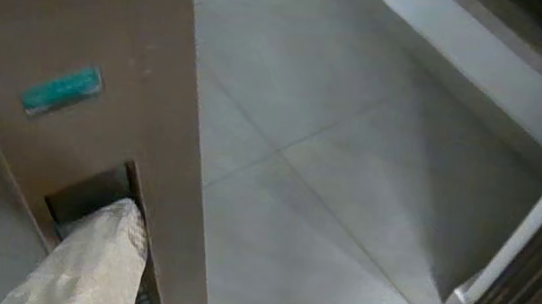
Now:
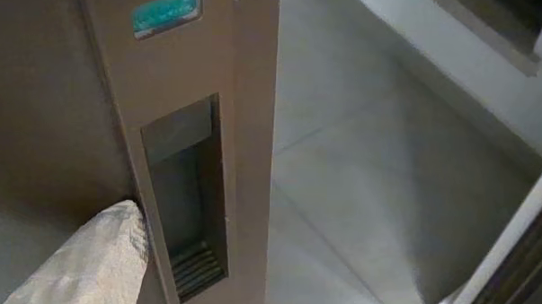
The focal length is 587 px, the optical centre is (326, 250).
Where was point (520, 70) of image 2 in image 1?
[538, 71]
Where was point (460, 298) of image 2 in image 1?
[476, 284]
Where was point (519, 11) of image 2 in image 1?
[539, 15]
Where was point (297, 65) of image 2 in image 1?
[319, 58]
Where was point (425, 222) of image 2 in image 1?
[440, 214]
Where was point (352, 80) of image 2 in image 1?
[371, 74]
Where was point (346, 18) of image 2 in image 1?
[366, 15]
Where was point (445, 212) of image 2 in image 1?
[459, 205]
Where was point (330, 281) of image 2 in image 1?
[348, 265]
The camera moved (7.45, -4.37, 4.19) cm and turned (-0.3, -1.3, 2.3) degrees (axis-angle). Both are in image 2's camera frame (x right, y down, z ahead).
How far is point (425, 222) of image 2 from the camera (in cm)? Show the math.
Same point in image 1: (440, 214)
Lens distortion: small
Corrected for the turn = (440, 214) rotated by (0.3, 1.3, -2.3) degrees = (452, 206)
Parallax in x = 452 - 425 = 27 px
Pixels from centre = 452 - 326 = 126 px
Depth = (focal length * move right - pixels from centre * move ahead) / parallax = (587 * 7.45 - 126 * 4.19) / 27 = (4373.15 - 527.94) / 27 = 3845.21 / 27 = 142.4 cm
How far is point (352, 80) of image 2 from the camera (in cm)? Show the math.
Same point in image 1: (371, 74)
Lens distortion: small
Corrected for the turn = (371, 74) rotated by (0.3, 1.3, -2.3) degrees = (377, 68)
Parallax in x = 377 - 352 = 25 px
Pixels from centre = 377 - 326 = 51 px
Depth = (focal length * move right - pixels from centre * move ahead) / parallax = (587 * 7.45 - 51 * 4.19) / 25 = (4373.15 - 213.69) / 25 = 4159.46 / 25 = 166.4 cm
